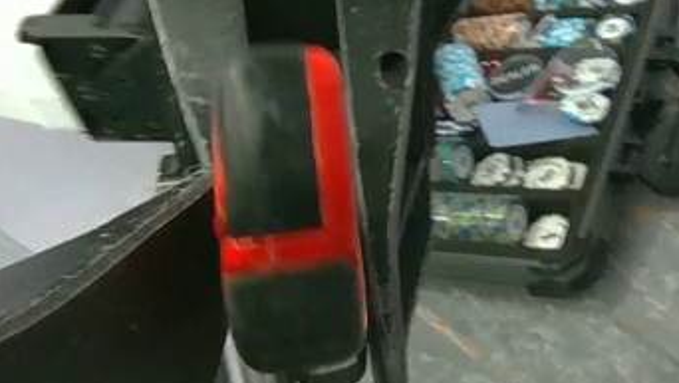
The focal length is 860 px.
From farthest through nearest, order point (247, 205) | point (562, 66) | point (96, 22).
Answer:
1. point (562, 66)
2. point (96, 22)
3. point (247, 205)

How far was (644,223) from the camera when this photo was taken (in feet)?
2.095

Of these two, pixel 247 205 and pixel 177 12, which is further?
pixel 177 12

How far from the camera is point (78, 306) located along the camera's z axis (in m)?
0.098

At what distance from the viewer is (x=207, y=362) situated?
0.138 m

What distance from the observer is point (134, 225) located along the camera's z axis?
0.119 meters

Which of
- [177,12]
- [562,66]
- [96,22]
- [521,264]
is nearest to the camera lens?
[177,12]

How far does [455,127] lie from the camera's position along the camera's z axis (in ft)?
2.309

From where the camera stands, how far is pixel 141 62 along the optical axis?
12.53 inches

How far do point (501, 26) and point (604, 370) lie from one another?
1.097ft

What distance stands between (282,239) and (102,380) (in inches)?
0.98

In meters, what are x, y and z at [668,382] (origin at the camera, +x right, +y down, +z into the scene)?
(0.217, 0.127, 0.556)

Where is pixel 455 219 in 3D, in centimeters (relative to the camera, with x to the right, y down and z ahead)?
(8.8, 2.0, 64.3)

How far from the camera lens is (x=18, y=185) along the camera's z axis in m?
0.892

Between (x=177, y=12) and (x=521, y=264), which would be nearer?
(x=177, y=12)

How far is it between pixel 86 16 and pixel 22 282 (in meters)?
0.245

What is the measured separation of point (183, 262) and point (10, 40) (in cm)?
24.4

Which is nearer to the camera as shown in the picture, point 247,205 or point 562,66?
point 247,205

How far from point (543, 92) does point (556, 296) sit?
0.171 meters

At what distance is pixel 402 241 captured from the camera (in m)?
0.229

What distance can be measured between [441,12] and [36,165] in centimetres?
41.2

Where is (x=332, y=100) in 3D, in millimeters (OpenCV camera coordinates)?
(-1, -12, 109)

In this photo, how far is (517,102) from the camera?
0.690 metres
